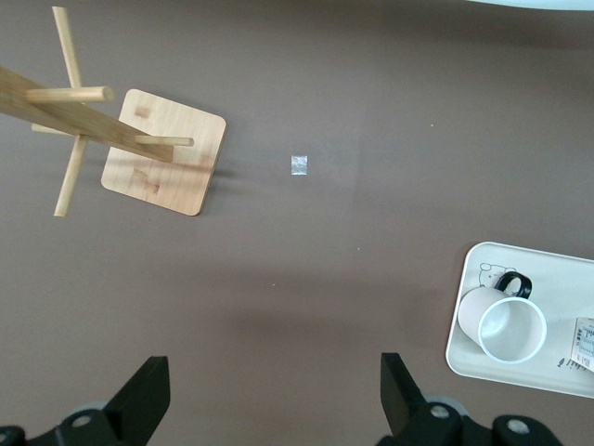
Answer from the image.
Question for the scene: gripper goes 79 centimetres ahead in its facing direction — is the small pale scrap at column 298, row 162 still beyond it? No
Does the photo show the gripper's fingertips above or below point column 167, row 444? Above
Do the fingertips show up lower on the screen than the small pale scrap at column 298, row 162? Yes
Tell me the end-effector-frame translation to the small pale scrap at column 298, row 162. 0.7 centimetres to the right / 12.8 centimetres up / 41.3 centimetres forward
